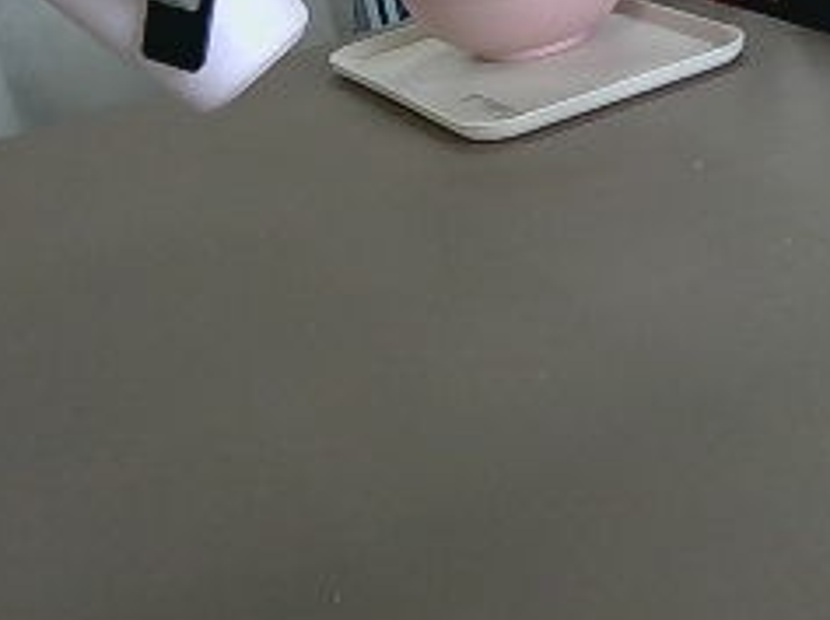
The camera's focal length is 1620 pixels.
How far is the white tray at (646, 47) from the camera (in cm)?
115.3
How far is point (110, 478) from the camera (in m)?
0.708
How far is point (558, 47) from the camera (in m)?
1.171
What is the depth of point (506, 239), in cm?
88.6
